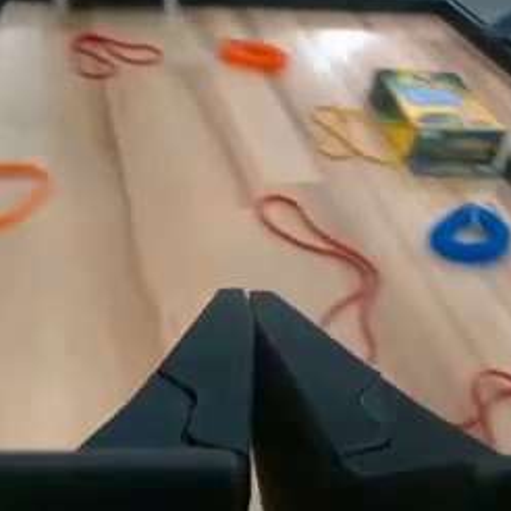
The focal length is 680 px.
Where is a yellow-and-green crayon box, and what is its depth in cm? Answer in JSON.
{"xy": [443, 131], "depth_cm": 48.2}
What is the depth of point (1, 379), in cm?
30.2
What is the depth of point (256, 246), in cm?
39.6
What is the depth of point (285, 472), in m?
0.08
